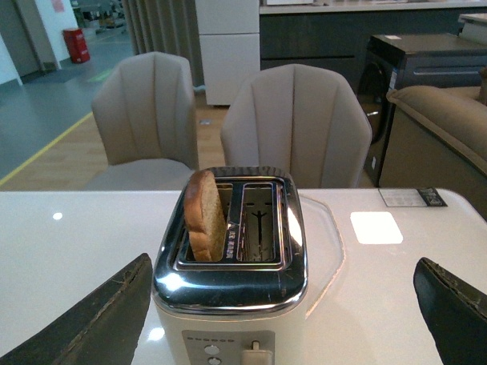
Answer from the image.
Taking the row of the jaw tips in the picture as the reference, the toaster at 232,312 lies below it.
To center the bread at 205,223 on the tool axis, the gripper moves 2.4 inches left and 4.7 inches down.
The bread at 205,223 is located 9.2 inches from the end effector's fingertips.
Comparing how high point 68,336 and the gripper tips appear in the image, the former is lower.
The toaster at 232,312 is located 7.3 inches from the end effector's fingertips.
